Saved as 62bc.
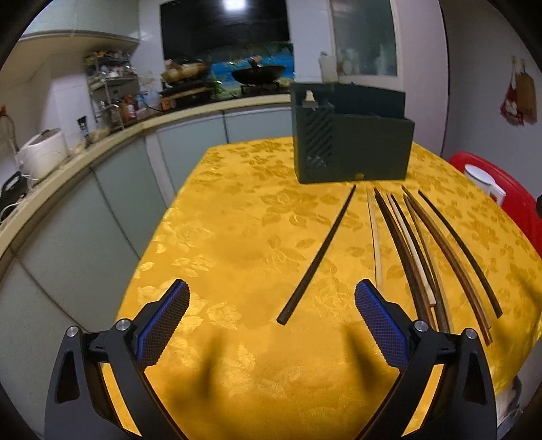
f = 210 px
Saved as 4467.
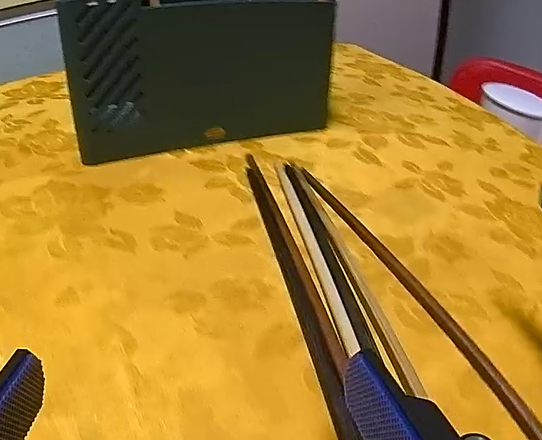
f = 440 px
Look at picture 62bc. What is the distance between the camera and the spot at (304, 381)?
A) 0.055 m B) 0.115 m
B
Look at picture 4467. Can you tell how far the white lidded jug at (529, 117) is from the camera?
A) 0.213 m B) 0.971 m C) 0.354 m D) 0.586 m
D
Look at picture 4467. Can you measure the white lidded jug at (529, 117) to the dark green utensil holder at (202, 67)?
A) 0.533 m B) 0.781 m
A
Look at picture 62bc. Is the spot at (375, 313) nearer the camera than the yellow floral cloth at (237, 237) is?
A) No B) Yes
B
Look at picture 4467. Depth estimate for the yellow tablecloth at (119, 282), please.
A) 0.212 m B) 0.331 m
A
